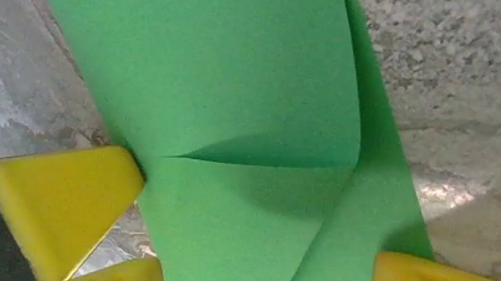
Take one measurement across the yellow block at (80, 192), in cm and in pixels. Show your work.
Physical span: about 3.7 cm
Edges: (10, 230), (134, 165)
Span in the image = sqrt((134 - 10)^2 + (230 - 165)^2) = 140 px
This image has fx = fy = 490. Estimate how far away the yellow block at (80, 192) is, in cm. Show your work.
Distance = focal length * physical span / span in the image = 490 * 3.7 / 140 = 12.9 cm
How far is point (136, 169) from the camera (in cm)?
14.4
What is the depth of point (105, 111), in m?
0.147
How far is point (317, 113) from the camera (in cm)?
9.0
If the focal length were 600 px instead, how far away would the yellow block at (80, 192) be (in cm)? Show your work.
Distance = focal length * physical span / span in the image = 600 * 3.7 / 140 = 15.9 cm
